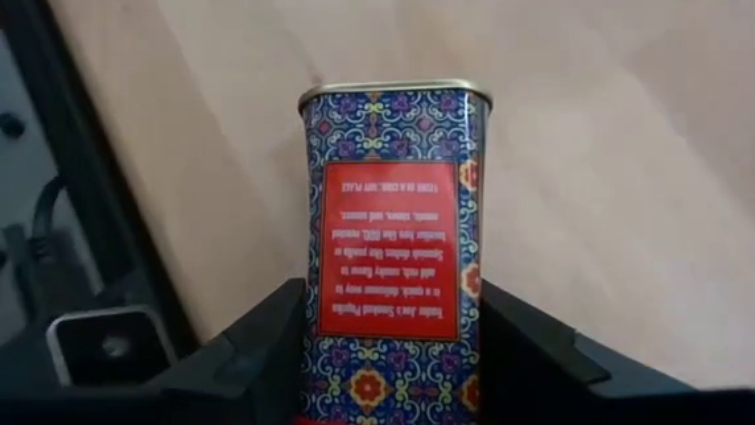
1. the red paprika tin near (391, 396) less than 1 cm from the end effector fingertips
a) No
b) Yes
a
